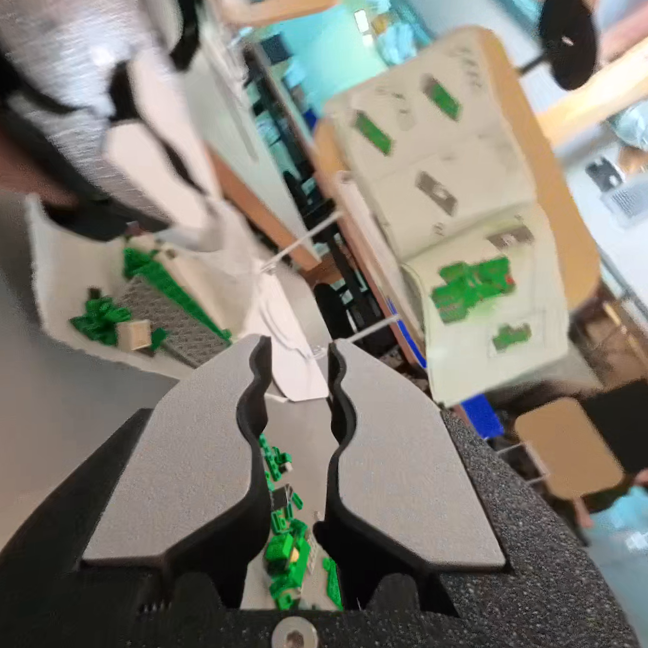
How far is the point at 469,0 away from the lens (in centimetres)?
421.1

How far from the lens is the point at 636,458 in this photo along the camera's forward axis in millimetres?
1377

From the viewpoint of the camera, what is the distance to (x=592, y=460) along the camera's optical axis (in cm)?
144.7

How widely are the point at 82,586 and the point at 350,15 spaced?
6.208 m

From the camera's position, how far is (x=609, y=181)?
147.00 inches

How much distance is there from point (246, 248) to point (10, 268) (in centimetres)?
12.5

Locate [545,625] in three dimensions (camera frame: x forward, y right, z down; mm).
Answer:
(52, 31, 43)

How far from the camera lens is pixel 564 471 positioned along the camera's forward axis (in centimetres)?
148.7

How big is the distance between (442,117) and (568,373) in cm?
372.5

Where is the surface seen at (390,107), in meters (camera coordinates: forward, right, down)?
(0.466, 0.069, -0.229)

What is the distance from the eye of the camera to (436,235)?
1.524 feet

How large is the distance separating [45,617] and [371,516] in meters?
0.051

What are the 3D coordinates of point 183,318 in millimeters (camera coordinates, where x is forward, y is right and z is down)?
(283, -104, -2)

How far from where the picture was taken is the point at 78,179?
0.139 meters

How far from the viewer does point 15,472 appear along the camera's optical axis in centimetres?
14.8

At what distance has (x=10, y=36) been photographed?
0.114 m
